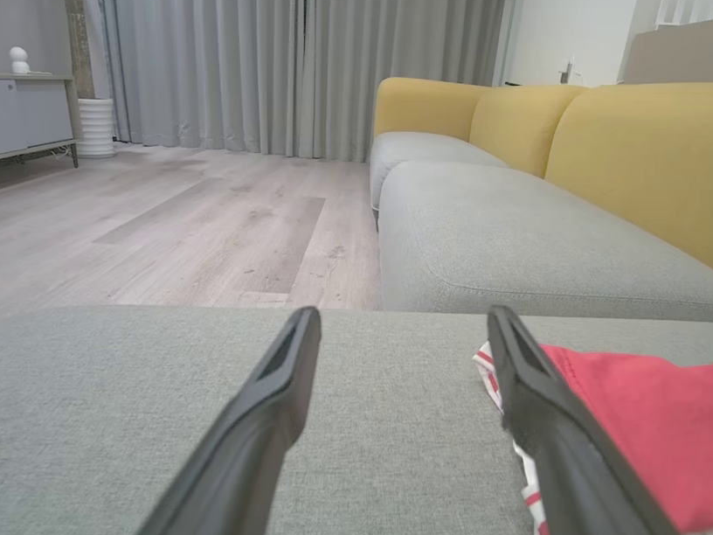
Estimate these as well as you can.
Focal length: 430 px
Question: Find the depth of the spot at pixel (374, 491).
Answer: Around 0.21 m

Question: Find the depth of the spot at pixel (587, 38).
Answer: Around 1.89 m

Question: Find the depth of the spot at pixel (461, 443).
Answer: Around 0.24 m

Question: Find the depth of the spot at pixel (371, 103).
Answer: Around 3.49 m

